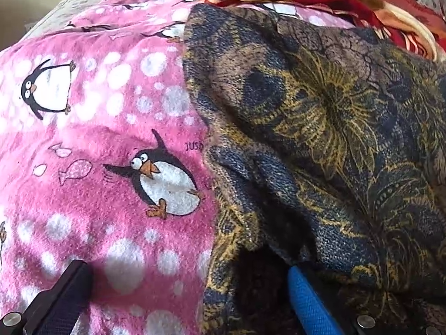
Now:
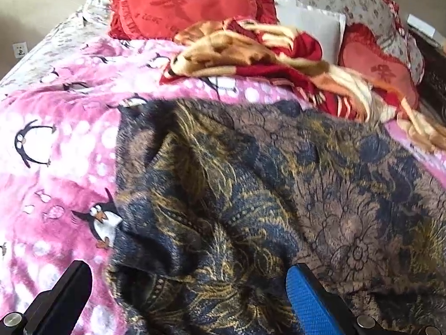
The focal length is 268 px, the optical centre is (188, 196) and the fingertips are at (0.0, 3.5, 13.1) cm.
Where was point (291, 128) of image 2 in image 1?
[378, 54]
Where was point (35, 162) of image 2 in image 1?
[49, 111]
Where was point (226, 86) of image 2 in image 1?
[286, 12]
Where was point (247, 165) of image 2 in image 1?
[351, 92]
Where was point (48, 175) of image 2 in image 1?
[68, 123]
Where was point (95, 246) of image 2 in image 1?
[145, 214]
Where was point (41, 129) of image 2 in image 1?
[56, 69]
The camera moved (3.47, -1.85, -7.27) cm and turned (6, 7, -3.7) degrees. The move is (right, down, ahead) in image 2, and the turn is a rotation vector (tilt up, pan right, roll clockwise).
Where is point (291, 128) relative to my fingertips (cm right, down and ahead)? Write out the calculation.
Same point in image 1: (378, 54)
Lens distortion: too large to triangulate
Estimated depth ≈ 25.6 cm
Right of the camera ≈ 10.6 cm
Down from the camera ≈ -7.0 cm
Offset = (right, down, depth) - fingertips = (10.6, -7.0, 25.6) - (0.0, 3.5, 13.1) = (10.6, -10.5, 12.5) cm
Between the fingers? no
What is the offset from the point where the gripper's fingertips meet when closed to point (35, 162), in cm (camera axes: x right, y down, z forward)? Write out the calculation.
Same point in image 1: (49, 111)
Lens distortion: too large to triangulate
Estimated depth ≈ 24.1 cm
Right of the camera ≈ -15.7 cm
Down from the camera ≈ -3.5 cm
Offset = (right, down, depth) - fingertips = (-15.7, -3.5, 24.1) - (0.0, 3.5, 13.1) = (-15.7, -7.0, 11.0) cm
Between the fingers? no
